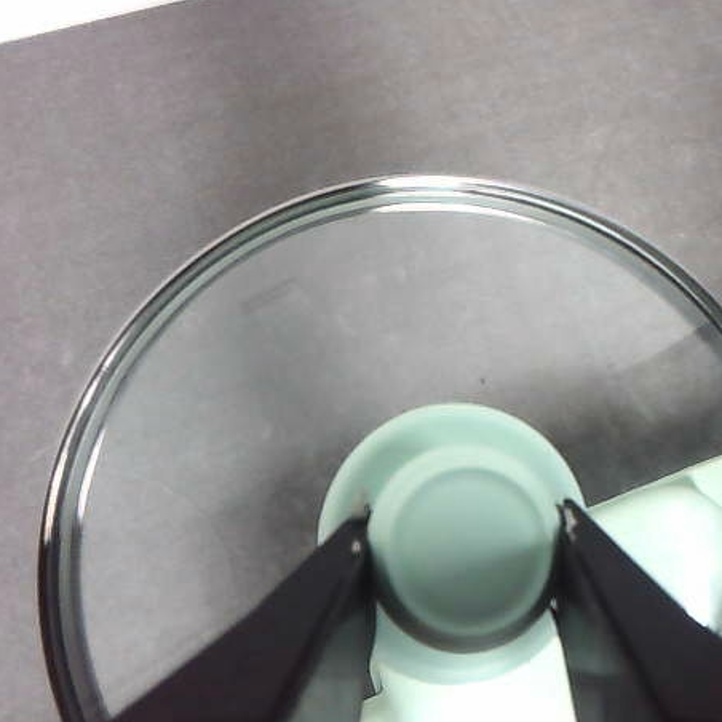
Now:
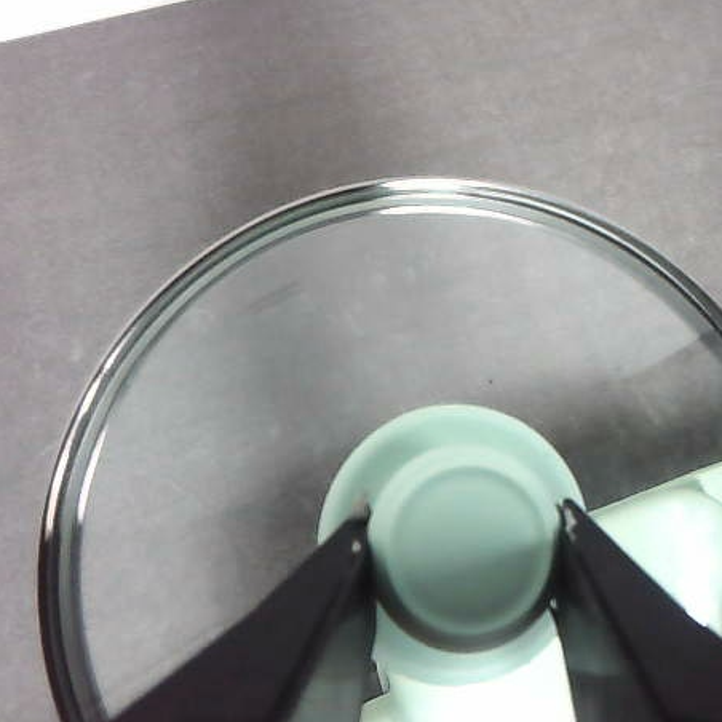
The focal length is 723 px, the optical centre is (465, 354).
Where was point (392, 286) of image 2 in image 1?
[382, 286]
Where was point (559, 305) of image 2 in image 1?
[551, 304]
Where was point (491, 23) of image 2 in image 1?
[479, 21]
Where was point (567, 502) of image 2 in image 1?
on the gripper
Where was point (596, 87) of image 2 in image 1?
[585, 84]
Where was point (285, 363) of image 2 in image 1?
[275, 364]
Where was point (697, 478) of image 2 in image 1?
[690, 475]
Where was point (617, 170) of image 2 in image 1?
[607, 167]
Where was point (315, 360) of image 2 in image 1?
[306, 361]
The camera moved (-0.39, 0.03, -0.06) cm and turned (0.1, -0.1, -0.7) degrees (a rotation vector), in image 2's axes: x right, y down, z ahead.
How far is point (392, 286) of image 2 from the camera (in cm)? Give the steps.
Match in image 1: (382, 286)
Lens distortion: small
Corrected for the turn = (382, 286) rotated by (-0.1, 0.1, 0.7) degrees = (384, 286)
Shift in x = 384 − 392 = -8 px, too small to triangulate
Depth by eye ≈ 42.0 cm
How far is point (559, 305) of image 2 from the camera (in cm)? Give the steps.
Match in image 1: (551, 304)
Lens distortion: small
Corrected for the turn = (551, 304) rotated by (-0.1, 0.1, 0.7) degrees = (553, 306)
Shift in x = 553 − 559 = -6 px, too small to triangulate
Depth by eye ≈ 42.7 cm
